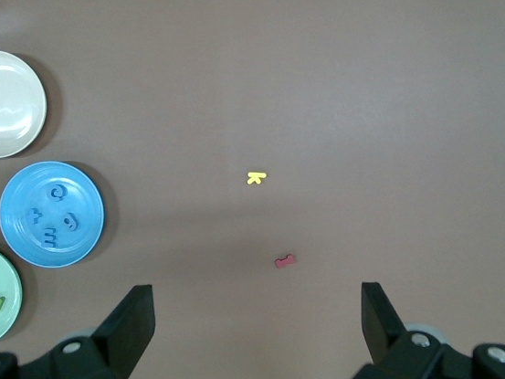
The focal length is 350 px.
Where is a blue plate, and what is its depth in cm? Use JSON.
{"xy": [19, 247], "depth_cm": 65.8}
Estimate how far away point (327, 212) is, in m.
0.655
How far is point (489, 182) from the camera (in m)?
0.642
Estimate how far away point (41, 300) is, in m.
0.680
